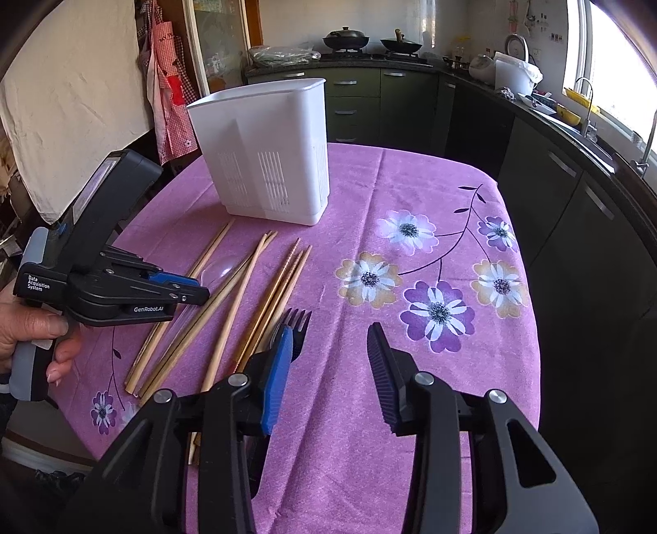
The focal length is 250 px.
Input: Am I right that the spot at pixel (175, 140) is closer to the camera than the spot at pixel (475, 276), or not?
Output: Nope
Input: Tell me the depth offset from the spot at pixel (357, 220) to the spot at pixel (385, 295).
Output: About -0.065 meters
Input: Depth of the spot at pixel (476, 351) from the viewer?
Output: About 0.181 meters
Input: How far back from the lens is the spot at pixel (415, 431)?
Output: About 0.067 meters
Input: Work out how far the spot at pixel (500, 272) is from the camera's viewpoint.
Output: About 0.229 meters
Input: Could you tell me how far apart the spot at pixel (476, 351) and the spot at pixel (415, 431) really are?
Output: About 0.153 meters
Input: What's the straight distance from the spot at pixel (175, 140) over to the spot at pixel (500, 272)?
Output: About 1.348 meters
